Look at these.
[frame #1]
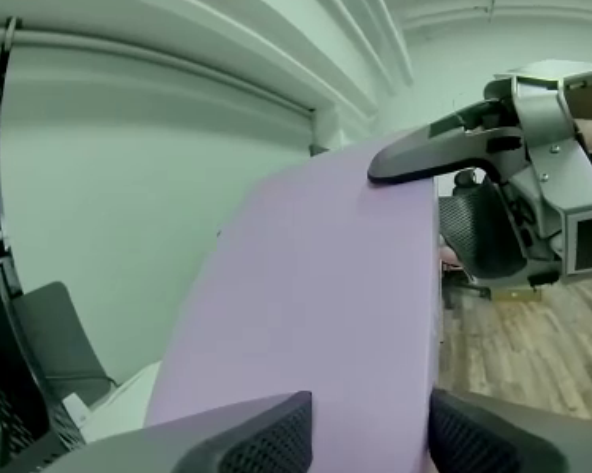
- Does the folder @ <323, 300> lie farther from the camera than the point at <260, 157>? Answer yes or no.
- No
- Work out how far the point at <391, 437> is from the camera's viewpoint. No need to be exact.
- 64 millimeters
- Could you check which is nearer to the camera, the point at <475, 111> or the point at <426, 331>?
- The point at <426, 331>
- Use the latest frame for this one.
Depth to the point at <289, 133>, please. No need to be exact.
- 1565 millimeters
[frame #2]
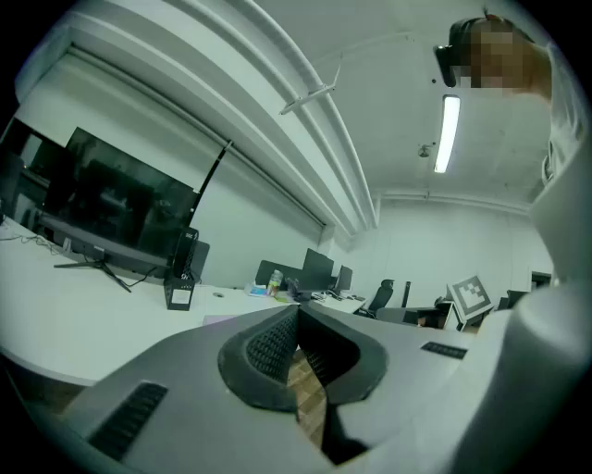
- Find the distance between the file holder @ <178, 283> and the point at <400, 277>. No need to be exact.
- 2945 millimeters
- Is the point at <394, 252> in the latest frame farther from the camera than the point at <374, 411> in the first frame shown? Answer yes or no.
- Yes
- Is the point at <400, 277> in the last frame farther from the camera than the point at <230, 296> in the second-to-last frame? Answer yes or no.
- Yes
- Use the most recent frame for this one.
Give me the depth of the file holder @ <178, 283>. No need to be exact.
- 383 millimeters
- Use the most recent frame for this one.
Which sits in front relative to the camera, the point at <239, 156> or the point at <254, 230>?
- The point at <239, 156>
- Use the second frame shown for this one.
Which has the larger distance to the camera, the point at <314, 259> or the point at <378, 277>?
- The point at <378, 277>
